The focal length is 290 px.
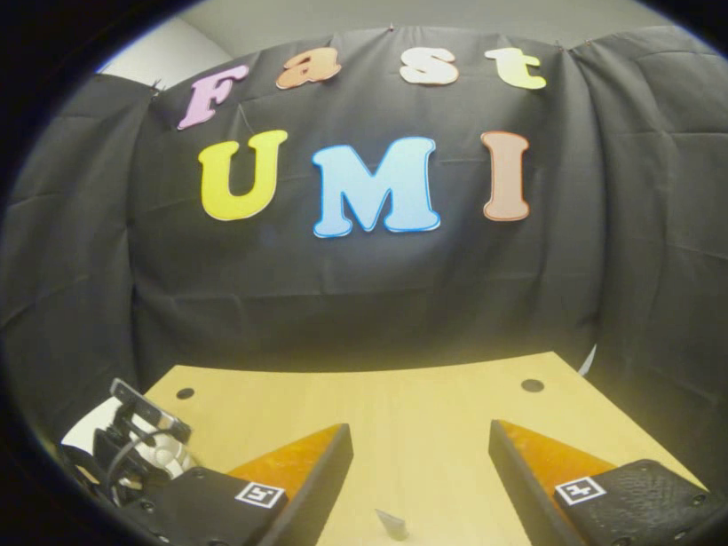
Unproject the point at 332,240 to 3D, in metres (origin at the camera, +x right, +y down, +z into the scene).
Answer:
(-0.086, -0.100, 0.758)

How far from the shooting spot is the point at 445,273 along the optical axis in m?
0.733

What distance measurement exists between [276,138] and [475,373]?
92.4 centimetres

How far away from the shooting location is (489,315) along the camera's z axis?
0.731 meters

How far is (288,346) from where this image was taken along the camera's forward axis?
79.0cm

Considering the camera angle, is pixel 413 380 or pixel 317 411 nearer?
pixel 317 411

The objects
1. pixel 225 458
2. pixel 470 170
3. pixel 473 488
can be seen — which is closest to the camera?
pixel 473 488

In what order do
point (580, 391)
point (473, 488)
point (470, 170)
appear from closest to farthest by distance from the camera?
point (473, 488)
point (580, 391)
point (470, 170)

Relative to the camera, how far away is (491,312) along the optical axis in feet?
2.395

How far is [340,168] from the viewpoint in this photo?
2.447 ft

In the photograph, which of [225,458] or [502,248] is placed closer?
[225,458]

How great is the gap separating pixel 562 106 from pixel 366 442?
1208 millimetres

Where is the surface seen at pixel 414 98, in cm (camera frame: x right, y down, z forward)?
(11.8, -61.2, 71.3)

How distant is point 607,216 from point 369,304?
0.816 metres

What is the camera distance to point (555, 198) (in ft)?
2.225

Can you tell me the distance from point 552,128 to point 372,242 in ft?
2.405

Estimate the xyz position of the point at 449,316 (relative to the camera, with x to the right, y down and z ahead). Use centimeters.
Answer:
(23.3, 13.5, 74.2)

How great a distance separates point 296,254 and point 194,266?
1.219 feet

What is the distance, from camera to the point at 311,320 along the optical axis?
2.553 feet

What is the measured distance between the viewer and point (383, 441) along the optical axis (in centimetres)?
39.2

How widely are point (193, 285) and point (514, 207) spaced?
1014mm

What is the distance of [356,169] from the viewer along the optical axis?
742 millimetres

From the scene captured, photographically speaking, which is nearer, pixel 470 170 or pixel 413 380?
pixel 413 380
